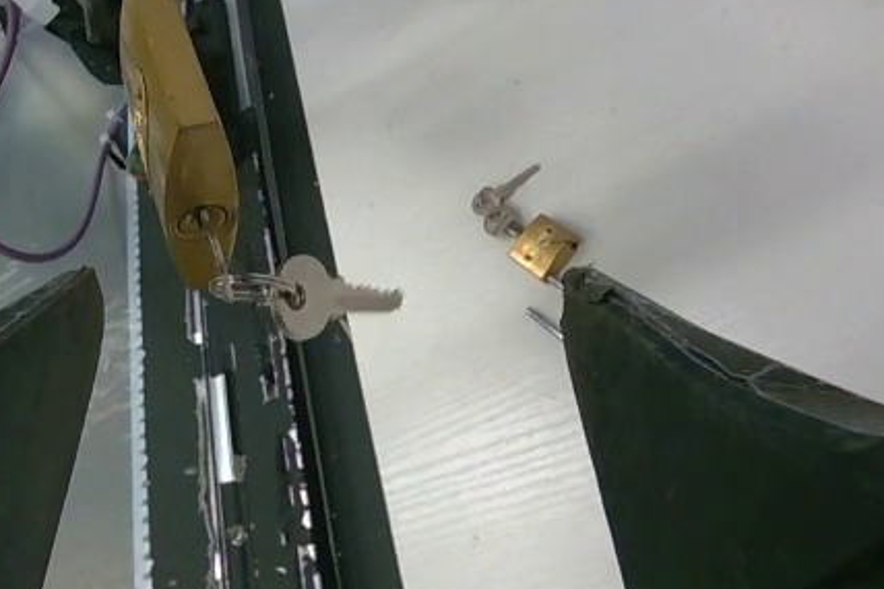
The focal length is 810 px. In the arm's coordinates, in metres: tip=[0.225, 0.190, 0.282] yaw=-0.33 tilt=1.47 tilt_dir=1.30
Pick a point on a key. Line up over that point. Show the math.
Key: at (321, 298)
Going straight down, the gripper lands at: (654, 521)
Gap right in the image ≈ -0.022 m
Gap up in the image ≈ 0.015 m
Image right, in the arm's axes = (cos(yaw), sin(yaw)) = (cos(-0.33), sin(-0.33)) = (0.946, -0.324)
Image up, in the arm's axes = (-sin(yaw), cos(yaw)) = (0.324, 0.946)
Move = gap right * image right + gap up * image up = -0.022 * (0.946, -0.324) + 0.015 * (0.324, 0.946) = (-0.016, 0.021) m
Goal = tip + move = (0.225, 0.190) + (-0.016, 0.021) = (0.209, 0.211) m
Distance to move = sqrt((-0.016)^2 + 0.021^2) = 0.026 m
Lined up before moving (within 0.02 m)? 0.026 >= 0.02, so no
